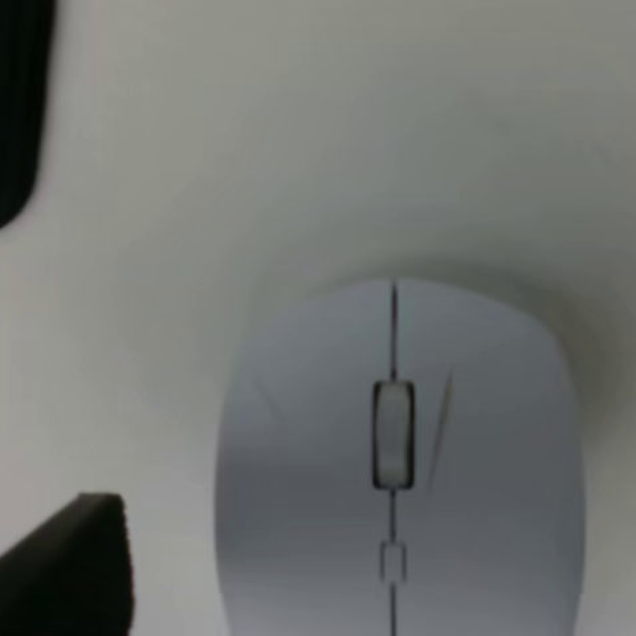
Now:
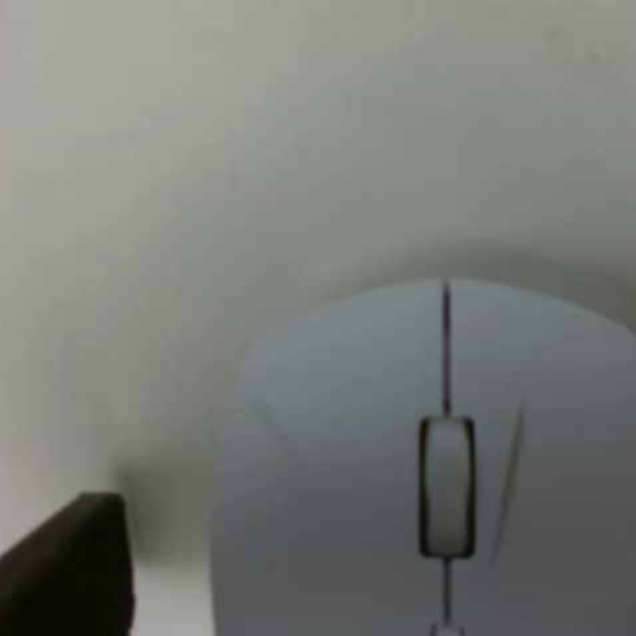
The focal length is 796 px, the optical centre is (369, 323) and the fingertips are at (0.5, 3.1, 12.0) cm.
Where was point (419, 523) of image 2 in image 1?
[372, 462]
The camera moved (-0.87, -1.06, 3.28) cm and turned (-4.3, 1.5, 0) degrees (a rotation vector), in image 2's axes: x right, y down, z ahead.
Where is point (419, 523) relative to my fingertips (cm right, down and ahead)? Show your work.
Same point in image 1: (372, 462)
Lens distortion: small
With the camera's turn undone = (372, 462) rotated by (4.3, -1.5, 0) degrees = (351, 401)
Parallax in y = 401 - 523 = -122 px
Pixels from centre = 401 - 323 = 78 px
Depth = (focal length · move down - pixels from centre · move ahead) / parallax = (796 · (-1.06) - 78 · 3.28) / (-122) = (-843.76 - 255.84) / (-122) = -1099.6 / (-122) = 9.0 cm
Right of the camera = (x - centre x) · depth / focal length = (419 - 369) · 9.0 / 796 = 0.6 cm
Down from the camera = (y - centre y) · depth / focal length = (523 - 323) · 9.0 / 796 = 2.3 cm
Offset = (right, down, depth) - fingertips = (0.6, 2.3, 9.0) - (0.5, 3.1, 12.0) = (0.1, -0.8, -3.0) cm
Would closing now pinch that exact spot? no
